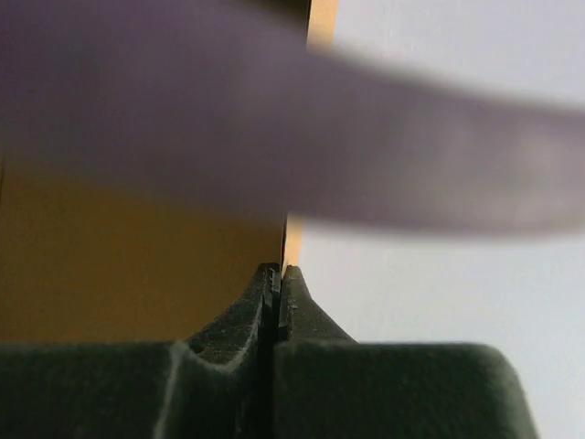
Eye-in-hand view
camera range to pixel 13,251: 231 millimetres
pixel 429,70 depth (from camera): 502 millimetres
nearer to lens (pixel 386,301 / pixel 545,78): pixel 545,78
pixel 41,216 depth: 224 millimetres
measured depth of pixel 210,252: 201 millimetres
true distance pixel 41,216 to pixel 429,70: 461 millimetres
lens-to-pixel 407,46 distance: 500 millimetres
